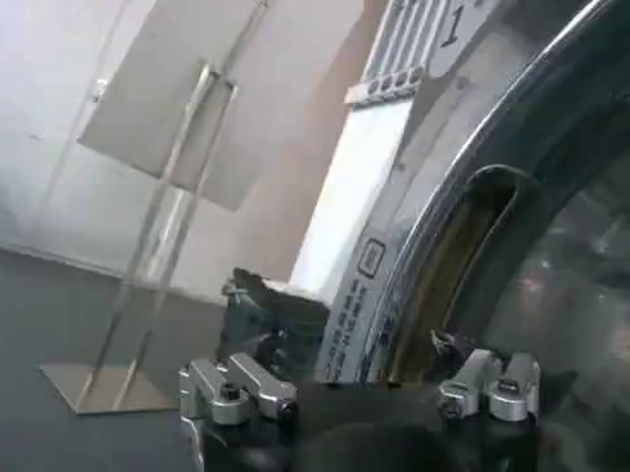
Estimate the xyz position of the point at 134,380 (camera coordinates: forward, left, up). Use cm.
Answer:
(144.0, 61.4, -49.1)

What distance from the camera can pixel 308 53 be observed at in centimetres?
157.1

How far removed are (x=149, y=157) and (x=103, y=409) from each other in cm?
77.0

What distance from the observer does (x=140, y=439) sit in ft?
3.584

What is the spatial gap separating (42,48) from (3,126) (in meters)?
0.557

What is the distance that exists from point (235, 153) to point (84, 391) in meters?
0.922

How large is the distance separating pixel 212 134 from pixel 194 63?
0.236 meters

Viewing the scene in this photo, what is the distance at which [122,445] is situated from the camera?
1.042 meters

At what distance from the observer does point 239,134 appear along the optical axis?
1553mm

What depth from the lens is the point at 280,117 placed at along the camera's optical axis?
163.0cm

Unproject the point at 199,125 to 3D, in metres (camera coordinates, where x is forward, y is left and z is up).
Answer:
(1.431, 0.386, 0.372)

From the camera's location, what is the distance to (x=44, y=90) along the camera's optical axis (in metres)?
2.777

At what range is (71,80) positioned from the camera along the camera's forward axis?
2.840 m

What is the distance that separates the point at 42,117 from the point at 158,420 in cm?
242.4

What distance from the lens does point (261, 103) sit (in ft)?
5.073

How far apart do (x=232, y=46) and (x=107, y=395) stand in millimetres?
1161

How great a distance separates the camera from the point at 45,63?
2.758 m

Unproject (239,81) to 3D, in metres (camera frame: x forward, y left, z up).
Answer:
(1.454, 0.258, 0.529)
